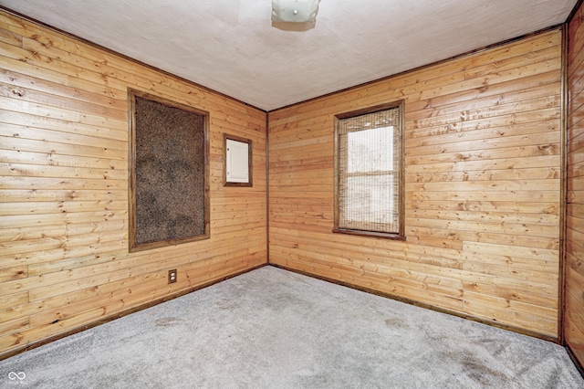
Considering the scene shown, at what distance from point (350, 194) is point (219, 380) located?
2.45 metres

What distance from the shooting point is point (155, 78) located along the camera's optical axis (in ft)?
9.14

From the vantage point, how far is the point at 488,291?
2352 mm

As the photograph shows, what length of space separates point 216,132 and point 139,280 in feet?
6.65

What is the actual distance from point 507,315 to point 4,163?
14.3 feet

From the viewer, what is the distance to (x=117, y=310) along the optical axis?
2.47m

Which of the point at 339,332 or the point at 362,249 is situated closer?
the point at 339,332

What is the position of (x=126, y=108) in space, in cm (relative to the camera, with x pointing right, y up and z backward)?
(-168, 88, -254)

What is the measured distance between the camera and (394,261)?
2910 mm

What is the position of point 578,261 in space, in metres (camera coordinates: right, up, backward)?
(2.09, -0.49, -1.82)

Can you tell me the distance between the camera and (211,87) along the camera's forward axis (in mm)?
3287

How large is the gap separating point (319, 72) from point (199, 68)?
136 cm

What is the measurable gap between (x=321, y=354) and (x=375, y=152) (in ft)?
7.50

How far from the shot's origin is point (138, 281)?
263 cm

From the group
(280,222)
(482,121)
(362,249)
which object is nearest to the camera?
(482,121)

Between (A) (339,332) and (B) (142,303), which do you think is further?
(B) (142,303)

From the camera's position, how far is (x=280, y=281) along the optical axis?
11.4 feet

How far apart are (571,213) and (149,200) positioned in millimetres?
3812

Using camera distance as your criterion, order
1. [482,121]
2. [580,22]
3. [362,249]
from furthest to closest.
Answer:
[362,249] > [482,121] > [580,22]

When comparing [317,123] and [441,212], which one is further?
[317,123]

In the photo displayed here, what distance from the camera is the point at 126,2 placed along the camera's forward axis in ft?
5.99

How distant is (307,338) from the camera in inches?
83.9

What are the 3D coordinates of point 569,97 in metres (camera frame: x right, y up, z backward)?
(2.22, 0.78, -1.99)
